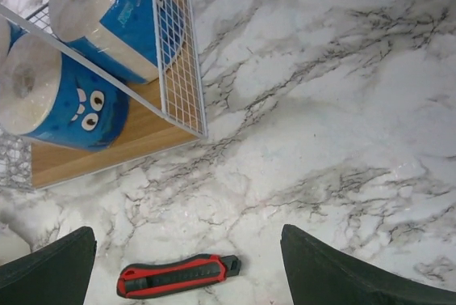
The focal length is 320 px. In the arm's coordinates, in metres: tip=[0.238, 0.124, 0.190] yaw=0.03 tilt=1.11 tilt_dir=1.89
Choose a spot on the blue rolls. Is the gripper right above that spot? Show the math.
Blue rolls: pixel (60, 98)
Going straight down, the gripper lands at: (287, 238)
Error right in the image ≈ -0.185 m
Error up in the image ≈ 0.140 m
Image right, in the arm's axes = (cos(yaw), sin(yaw)) = (cos(0.03), sin(0.03)) = (1.000, 0.030)
Image up, in the arm's axes = (-sin(yaw), cos(yaw)) = (-0.030, 1.000)
Move = error right · image right + error up · image up = -0.185 · (1.000, 0.030) + 0.140 · (-0.030, 1.000) = (-0.189, 0.134) m
Goal = tip + move = (0.238, 0.124) + (-0.189, 0.134) = (0.049, 0.258) m
Distance to move = √((-0.189)² + 0.134²) = 0.232 m
Lined up (within 0.02 m)? 0.232 ≥ 0.02, so no
